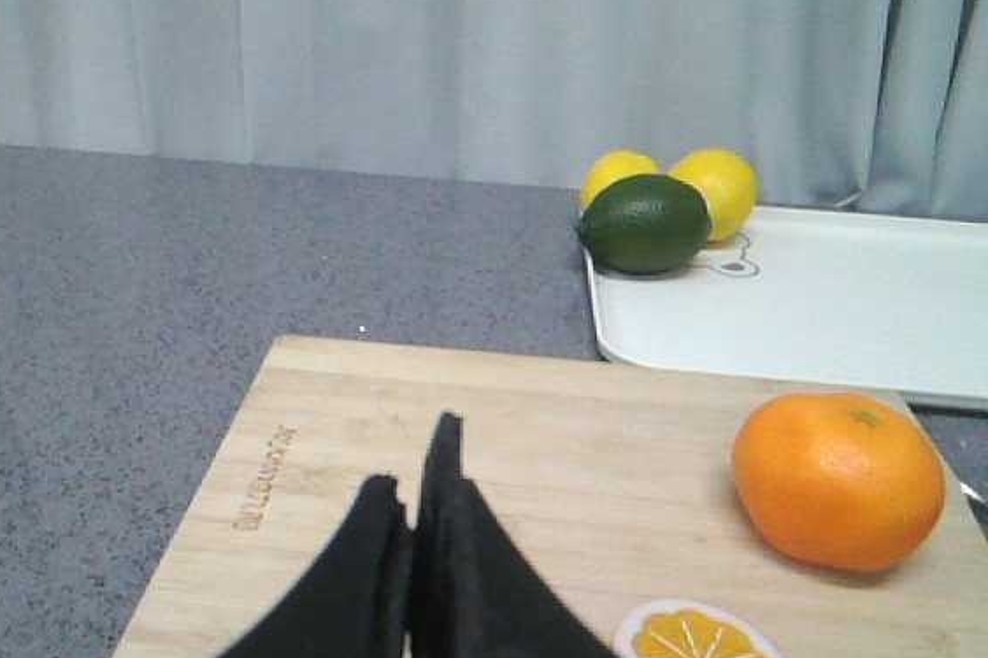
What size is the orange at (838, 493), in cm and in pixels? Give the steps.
True size ~ 6.8 cm
Opposite edges: (838, 392), (838, 569)
Apparent size = 569 - 392 = 177 px
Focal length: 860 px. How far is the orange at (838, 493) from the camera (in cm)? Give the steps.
Distance from the camera = focal length * true size / apparent size = 860 * 6.8 / 177 = 33.0 cm
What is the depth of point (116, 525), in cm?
36.4
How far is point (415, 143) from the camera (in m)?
0.748
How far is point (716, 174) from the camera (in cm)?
61.6
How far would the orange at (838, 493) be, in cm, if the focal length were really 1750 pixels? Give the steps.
Distance from the camera = focal length * true size / apparent size = 1750 * 6.8 / 177 = 67.2 cm
